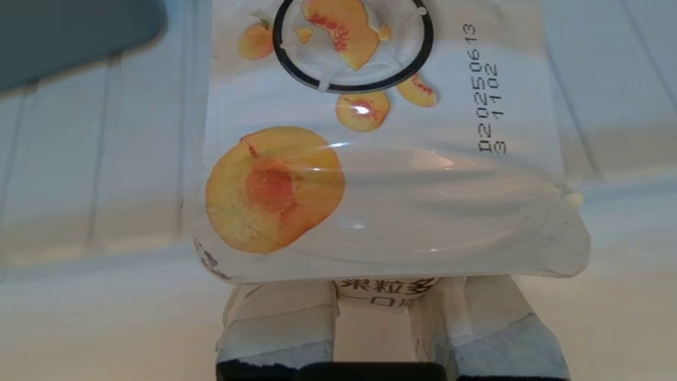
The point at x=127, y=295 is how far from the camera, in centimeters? 24.5
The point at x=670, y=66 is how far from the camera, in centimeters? 28.2
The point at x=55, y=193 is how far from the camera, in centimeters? 27.1
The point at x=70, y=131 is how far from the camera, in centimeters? 28.6
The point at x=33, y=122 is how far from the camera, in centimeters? 29.0
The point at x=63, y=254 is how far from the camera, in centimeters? 25.7
